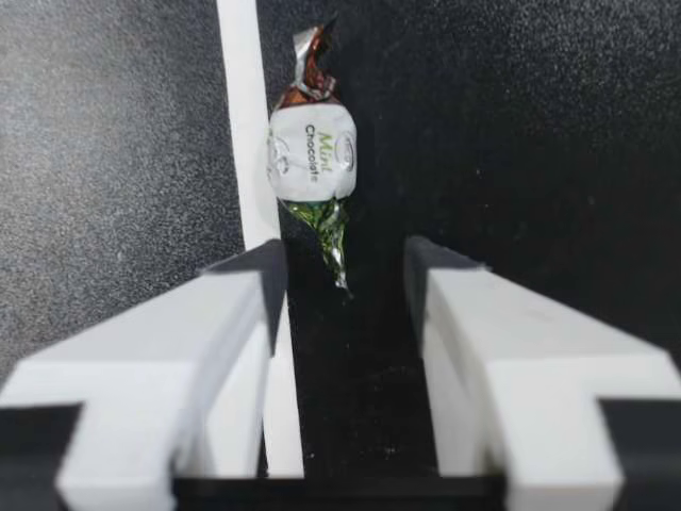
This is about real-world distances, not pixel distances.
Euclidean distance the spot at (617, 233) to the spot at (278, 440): 0.097 m.
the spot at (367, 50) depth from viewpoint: 0.158 m.
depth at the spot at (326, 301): 0.165 m.
